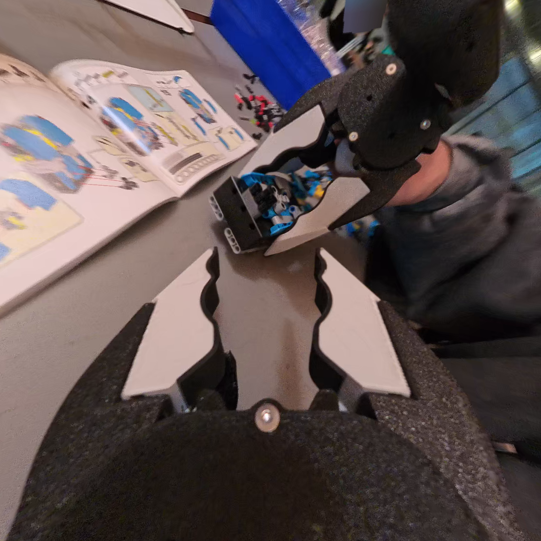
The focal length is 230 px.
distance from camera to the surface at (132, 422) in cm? Around 5.4 cm.
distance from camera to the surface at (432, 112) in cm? Around 14.4 cm.
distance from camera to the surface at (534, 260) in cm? Around 24.4 cm.
